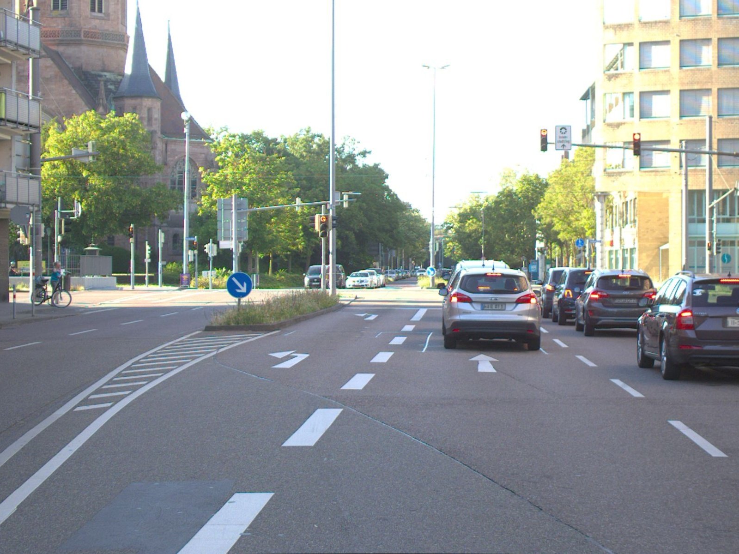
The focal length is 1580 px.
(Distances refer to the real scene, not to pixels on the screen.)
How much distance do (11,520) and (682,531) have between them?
3853 millimetres

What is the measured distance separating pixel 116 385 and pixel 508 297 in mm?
10379

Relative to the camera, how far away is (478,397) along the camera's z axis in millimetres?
17533

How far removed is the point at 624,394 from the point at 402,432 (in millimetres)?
5428

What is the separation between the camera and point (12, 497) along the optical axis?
10135 mm

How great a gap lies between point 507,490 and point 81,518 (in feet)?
9.21

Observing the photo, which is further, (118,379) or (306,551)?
(118,379)

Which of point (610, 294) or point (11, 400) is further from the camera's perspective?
point (610, 294)

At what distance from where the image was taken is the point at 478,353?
1049 inches

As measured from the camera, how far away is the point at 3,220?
5844 cm

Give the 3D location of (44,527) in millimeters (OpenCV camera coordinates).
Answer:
(-1850, 1419, 9016)

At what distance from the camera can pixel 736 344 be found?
66.6 feet

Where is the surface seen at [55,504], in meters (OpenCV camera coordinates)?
(-1.95, 1.40, 9.83)

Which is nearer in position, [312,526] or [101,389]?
[312,526]

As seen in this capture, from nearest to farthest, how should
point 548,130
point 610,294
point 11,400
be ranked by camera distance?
point 11,400
point 610,294
point 548,130

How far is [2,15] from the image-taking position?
5511 cm

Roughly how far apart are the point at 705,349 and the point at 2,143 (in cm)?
4199

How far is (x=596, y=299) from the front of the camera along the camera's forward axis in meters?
34.6

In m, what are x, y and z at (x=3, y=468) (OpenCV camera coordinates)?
(-2.66, 1.39, 11.51)

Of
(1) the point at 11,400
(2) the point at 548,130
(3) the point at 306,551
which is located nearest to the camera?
(3) the point at 306,551

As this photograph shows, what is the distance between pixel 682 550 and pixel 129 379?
12.8m

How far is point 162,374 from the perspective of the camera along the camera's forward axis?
21.0 meters

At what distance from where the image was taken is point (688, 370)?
69.2 ft
